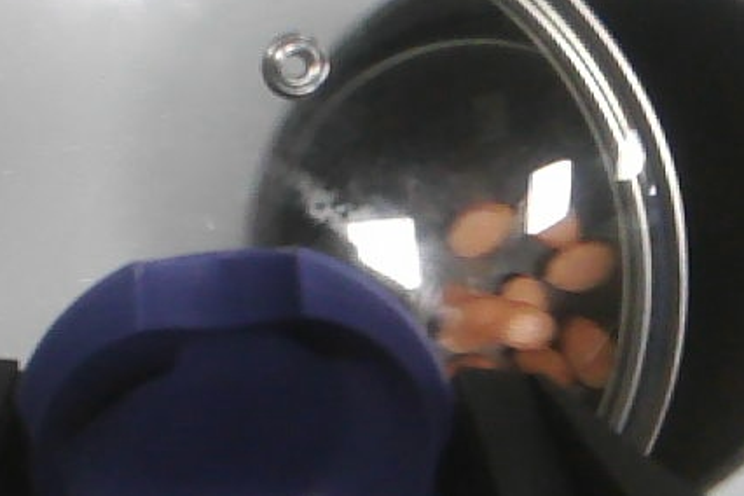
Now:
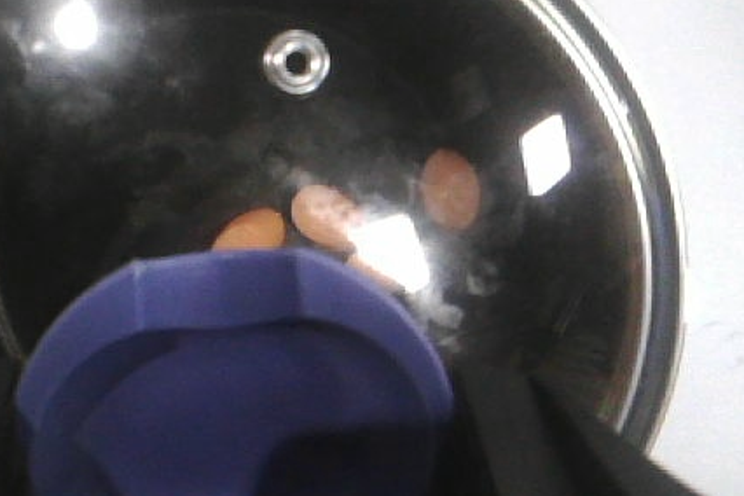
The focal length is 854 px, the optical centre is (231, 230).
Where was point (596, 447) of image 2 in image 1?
on the gripper
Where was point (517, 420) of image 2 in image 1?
on the gripper
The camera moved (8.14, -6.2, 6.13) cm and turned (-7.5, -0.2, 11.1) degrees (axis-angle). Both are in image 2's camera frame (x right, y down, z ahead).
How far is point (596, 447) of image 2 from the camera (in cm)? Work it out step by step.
Same point in image 1: it moves with the camera, so can't triangulate
Depth ≈ 9.0 cm
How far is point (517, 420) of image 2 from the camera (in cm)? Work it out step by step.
Same point in image 1: it moves with the camera, so can't triangulate
Depth ≈ 10.0 cm
